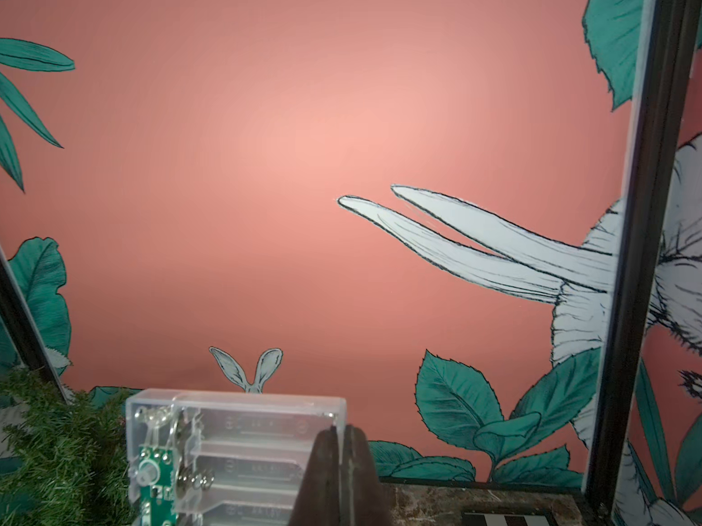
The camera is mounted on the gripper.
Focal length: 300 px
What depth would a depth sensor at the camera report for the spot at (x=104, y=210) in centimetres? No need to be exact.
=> 59cm.
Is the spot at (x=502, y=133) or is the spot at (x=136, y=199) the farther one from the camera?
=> The spot at (x=136, y=199).
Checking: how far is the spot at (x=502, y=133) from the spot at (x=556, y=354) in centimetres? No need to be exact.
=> 36cm.
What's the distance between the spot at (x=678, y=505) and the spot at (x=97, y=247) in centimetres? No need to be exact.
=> 105cm.
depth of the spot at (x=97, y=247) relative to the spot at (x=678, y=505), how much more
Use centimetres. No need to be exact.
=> 18cm.
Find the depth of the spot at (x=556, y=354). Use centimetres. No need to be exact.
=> 54cm.
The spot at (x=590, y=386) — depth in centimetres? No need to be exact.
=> 55cm.
